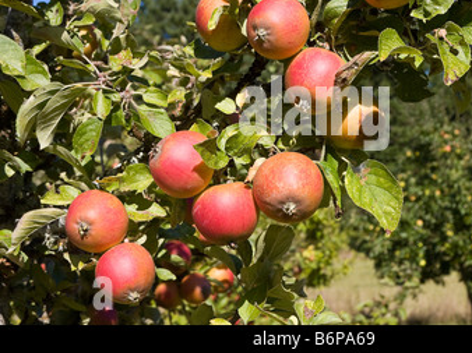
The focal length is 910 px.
estimated width of the ripe red apple at <288, 187> ... 66 mm
the ripe red apple at <288, 187> depth estimate ... 841 mm
